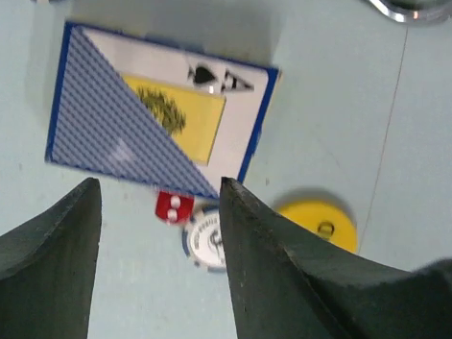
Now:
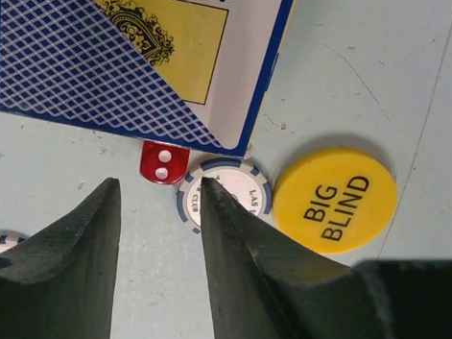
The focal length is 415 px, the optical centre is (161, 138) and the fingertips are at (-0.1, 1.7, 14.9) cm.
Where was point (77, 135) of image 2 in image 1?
[105, 184]
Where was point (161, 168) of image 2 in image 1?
[172, 212]
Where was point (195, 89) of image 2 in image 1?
[200, 153]
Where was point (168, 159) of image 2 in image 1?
[178, 205]
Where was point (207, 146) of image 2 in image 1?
[208, 196]
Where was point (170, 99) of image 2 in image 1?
[182, 159]
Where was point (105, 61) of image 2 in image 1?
[134, 131]
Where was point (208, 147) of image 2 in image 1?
[209, 197]
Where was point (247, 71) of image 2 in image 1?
[239, 140]
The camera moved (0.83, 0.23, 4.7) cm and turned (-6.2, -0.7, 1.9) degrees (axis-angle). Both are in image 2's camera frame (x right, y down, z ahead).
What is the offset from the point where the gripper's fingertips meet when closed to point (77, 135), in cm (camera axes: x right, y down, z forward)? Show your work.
In image 1: (105, 184)
Lens distortion: small
Without the rotation = (105, 184) rotated by (6.2, 0.7, -1.9) degrees = (111, 141)
Disparity in x = 111 - 77 = 34 px
Pixels from centre = 111 - 161 = -50 px
Depth = (focal length * move right - pixels from centre * move ahead) / disparity = (415 * 0.83 - (-50) * 4.7) / 34 = (344.45 - (-235)) / 34 = 579.45 / 34 = 17.0 cm
Right of the camera = (x - centre x) * depth / focal length = (77 - 161) * 17.0 / 415 = -3.4 cm
Down from the camera = (y - centre y) * depth / focal length = (135 - 138) * 17.0 / 415 = -0.1 cm
From the fingertips = (right, down, depth) - fingertips = (-3.4, -0.1, 17.0) - (-0.1, 1.7, 14.9) = (-3.3, -1.8, 2.1) cm
If I closed now, would that point be between the fingertips? no
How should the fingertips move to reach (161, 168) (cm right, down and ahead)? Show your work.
In image 1: (172, 212)
Lens distortion: small
Without the rotation = (172, 212) rotated by (6.2, 0.7, -1.9) degrees = (179, 166)
Disparity in x = 179 - 161 = 18 px
Pixels from centre = 179 - 161 = 18 px
Depth = (focal length * move right - pixels from centre * move ahead) / disparity = (415 * 0.83 - 18 * 4.7) / 18 = (344.45 - 84.6) / 18 = 259.85 / 18 = 14.4 cm
Right of the camera = (x - centre x) * depth / focal length = (161 - 161) * 14.4 / 415 = 0.0 cm
Down from the camera = (y - centre y) * depth / focal length = (168 - 138) * 14.4 / 415 = 1.0 cm
From the fingertips = (right, down, depth) - fingertips = (0.0, 1.0, 14.4) - (-0.1, 1.7, 14.9) = (0.1, -0.7, -0.5) cm
If I closed now, would that point be between the fingertips? yes
